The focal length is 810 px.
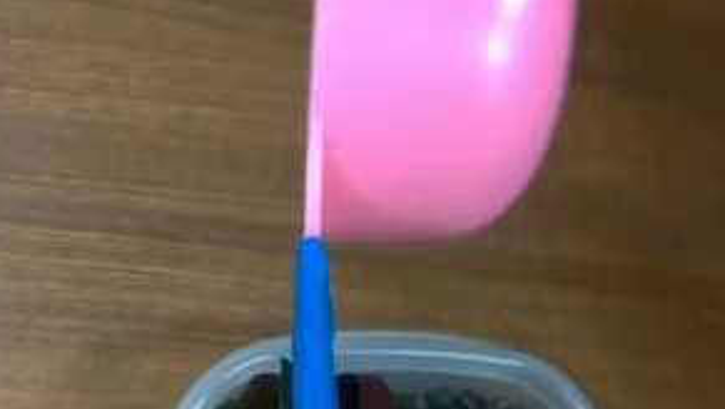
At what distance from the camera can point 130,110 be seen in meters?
0.38

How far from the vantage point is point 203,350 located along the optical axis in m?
0.36

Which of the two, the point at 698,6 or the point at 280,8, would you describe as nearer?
the point at 280,8

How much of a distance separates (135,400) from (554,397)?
169 millimetres

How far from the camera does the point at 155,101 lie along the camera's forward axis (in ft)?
1.28

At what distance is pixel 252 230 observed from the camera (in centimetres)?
38.1

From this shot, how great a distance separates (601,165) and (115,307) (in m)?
0.26

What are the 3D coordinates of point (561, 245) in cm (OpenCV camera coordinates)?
(10.0, 2.0, 41.7)

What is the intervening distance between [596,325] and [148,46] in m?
0.26

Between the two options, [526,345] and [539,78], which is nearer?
[539,78]

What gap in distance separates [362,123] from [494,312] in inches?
12.11

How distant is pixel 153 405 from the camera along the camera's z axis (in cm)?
34.5

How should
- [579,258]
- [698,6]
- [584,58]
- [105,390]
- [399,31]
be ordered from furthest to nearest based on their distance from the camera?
[698,6], [584,58], [579,258], [105,390], [399,31]

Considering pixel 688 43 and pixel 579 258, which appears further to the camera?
pixel 688 43

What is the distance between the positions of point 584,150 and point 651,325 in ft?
0.31

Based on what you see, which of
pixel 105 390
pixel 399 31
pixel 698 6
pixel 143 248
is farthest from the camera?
pixel 698 6

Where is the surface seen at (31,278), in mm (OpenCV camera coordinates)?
(-144, 32, 348)

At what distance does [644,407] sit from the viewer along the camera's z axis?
0.40m

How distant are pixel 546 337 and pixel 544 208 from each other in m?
0.07

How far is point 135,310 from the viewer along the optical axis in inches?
14.00

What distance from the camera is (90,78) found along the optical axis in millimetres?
384

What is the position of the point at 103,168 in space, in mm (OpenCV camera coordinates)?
(-121, -17, 372)

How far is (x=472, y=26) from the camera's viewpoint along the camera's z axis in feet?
0.32
